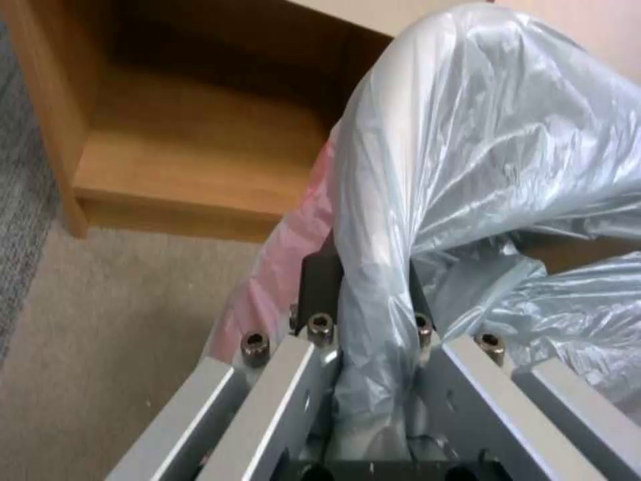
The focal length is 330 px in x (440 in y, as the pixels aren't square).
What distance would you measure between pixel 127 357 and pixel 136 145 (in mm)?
195

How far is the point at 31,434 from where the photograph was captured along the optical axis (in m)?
0.310

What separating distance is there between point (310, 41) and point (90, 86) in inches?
13.80

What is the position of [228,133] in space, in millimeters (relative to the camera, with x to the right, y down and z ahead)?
(-137, -115, 476)

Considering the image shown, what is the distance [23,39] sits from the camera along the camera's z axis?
0.866 feet

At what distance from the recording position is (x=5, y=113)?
0.445 m

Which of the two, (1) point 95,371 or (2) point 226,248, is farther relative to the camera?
(2) point 226,248

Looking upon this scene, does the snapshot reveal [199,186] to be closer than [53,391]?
No

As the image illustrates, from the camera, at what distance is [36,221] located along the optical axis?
39.9 cm

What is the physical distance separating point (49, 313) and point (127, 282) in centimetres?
7.9

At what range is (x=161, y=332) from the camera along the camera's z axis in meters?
0.390

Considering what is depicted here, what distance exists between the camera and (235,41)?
0.572 meters

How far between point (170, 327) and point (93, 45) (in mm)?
279

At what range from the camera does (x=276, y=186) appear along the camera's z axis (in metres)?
0.461

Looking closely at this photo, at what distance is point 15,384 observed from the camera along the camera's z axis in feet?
1.058

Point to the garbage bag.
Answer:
(494,134)

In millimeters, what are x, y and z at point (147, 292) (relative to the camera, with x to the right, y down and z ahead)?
(-217, 50, 405)
